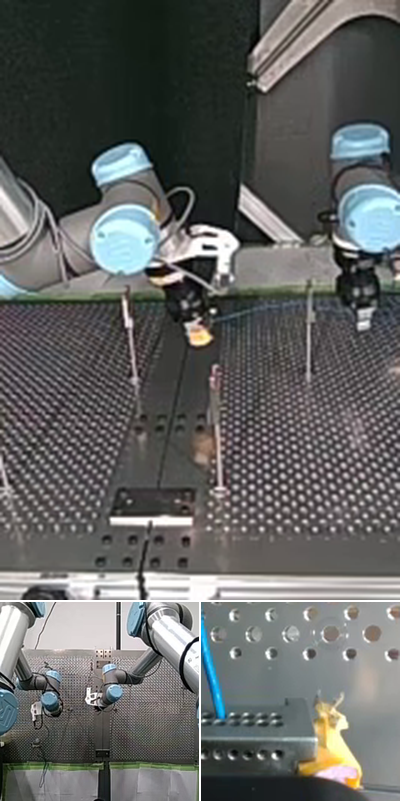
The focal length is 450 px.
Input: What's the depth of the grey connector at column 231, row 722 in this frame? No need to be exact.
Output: About 12 cm
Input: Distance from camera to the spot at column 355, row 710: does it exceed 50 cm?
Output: Nope
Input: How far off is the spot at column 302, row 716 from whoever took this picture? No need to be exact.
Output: About 13 cm
